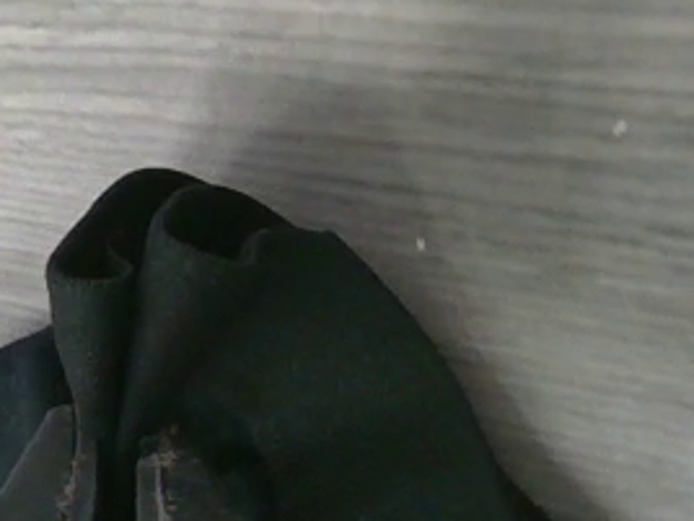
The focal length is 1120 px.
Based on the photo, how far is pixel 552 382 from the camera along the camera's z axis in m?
0.171

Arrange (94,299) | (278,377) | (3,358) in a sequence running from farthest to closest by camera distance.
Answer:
1. (3,358)
2. (278,377)
3. (94,299)

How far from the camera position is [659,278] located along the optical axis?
0.160 m

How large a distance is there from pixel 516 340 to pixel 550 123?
0.033 m

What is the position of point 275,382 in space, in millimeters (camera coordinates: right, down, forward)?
(-10, 17, 157)

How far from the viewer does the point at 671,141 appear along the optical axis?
0.154 metres

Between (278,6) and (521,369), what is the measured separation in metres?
0.064

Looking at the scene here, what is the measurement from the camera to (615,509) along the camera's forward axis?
175 millimetres

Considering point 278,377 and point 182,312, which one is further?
point 278,377

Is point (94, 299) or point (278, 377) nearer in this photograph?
point (94, 299)

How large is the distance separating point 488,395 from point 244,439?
4.1cm

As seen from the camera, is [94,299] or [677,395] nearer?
[94,299]

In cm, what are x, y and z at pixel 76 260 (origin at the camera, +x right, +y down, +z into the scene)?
(-3.6, 0.0, 14.4)

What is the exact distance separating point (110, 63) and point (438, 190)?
0.058m

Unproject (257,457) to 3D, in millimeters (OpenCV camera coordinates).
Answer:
(-13, 28, 158)

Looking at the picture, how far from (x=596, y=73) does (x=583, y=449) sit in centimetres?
5.5

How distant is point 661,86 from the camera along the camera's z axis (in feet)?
0.499

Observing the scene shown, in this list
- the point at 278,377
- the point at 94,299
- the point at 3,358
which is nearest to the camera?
the point at 94,299

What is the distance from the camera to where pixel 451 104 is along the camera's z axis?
163 mm

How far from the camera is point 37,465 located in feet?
0.380

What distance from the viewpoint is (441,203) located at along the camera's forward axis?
16.8cm

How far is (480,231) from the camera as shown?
168 millimetres

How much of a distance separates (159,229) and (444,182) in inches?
1.90
